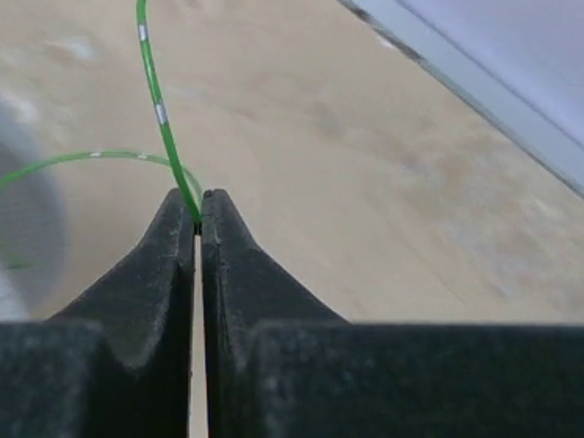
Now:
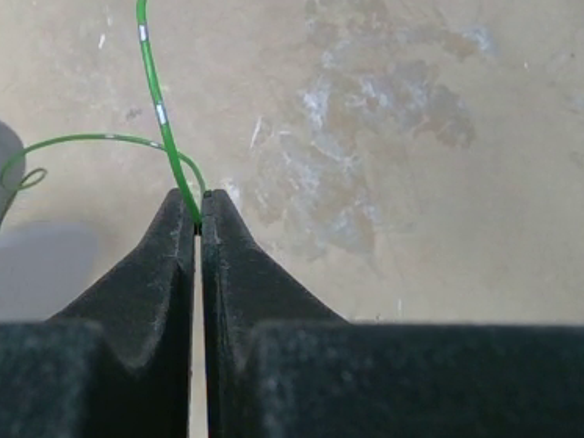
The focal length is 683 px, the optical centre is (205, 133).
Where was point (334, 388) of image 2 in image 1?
on the gripper
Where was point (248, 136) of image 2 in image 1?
out of view
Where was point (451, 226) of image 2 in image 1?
[70, 223]
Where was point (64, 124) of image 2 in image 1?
out of view
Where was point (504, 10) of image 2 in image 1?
[99, 18]
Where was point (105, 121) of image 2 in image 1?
out of view
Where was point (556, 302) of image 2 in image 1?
hidden
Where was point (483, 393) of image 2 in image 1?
on the gripper
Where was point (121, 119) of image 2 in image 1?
out of view
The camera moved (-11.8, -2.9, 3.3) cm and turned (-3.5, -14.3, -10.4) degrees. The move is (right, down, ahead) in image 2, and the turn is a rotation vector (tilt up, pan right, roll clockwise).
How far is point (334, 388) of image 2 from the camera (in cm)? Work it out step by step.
In image 1: it moves with the camera, so can't triangulate
Estimated depth ≈ 3.2 cm
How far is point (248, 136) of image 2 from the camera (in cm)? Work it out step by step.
In image 1: out of view, so can't triangulate
Estimated depth ≈ 39.8 cm
